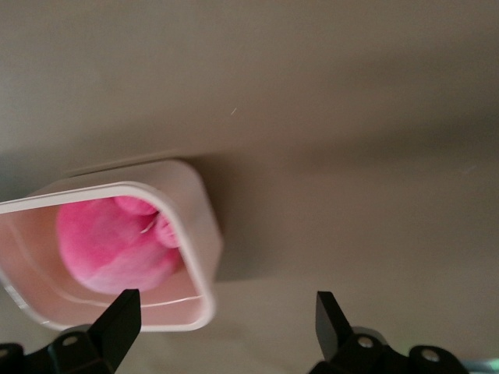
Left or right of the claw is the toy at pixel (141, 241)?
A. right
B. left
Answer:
B. left
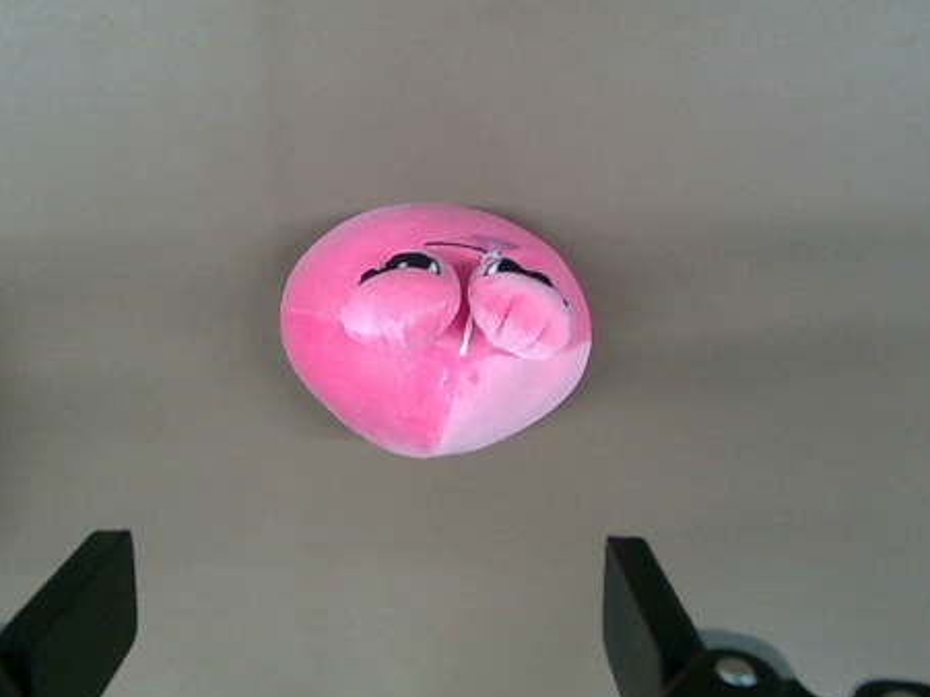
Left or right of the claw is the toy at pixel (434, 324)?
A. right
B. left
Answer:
A. right
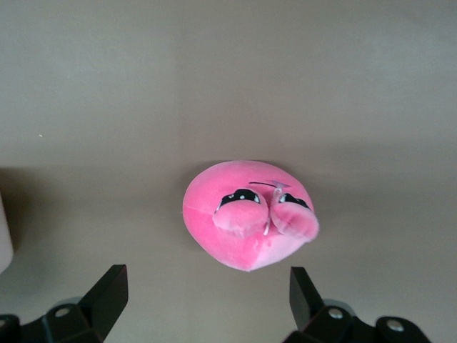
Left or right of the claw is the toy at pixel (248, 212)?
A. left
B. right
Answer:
B. right
